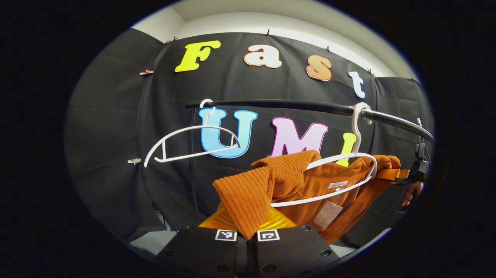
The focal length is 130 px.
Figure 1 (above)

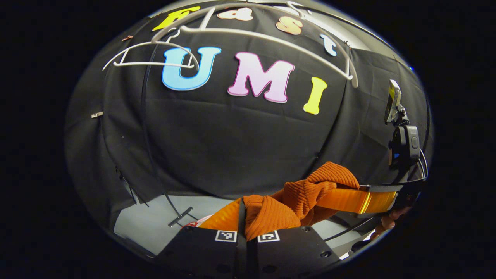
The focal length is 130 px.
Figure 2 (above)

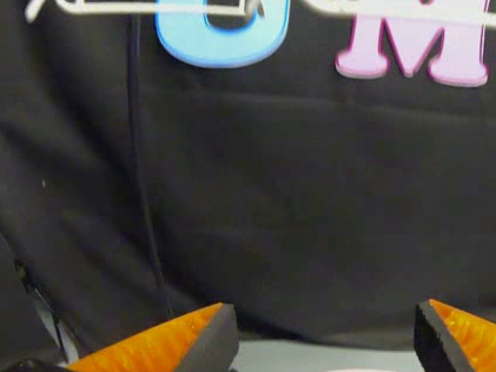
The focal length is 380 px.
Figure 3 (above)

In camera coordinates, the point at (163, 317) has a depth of 1138 millimetres.
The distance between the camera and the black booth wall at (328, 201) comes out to 837 millimetres.
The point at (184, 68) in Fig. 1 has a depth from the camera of 615 millimetres.
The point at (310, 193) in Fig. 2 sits 122 millimetres from the camera.
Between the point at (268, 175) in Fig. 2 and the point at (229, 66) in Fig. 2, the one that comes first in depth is the point at (229, 66) in Fig. 2.
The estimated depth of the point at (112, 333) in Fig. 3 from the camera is 1169 millimetres.
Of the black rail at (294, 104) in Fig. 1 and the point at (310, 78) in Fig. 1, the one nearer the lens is the black rail at (294, 104) in Fig. 1.
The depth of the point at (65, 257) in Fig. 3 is 1008 millimetres.
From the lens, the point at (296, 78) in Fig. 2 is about 603 millimetres away.
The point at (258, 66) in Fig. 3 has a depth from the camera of 703 millimetres.
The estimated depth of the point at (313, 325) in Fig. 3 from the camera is 1086 millimetres.
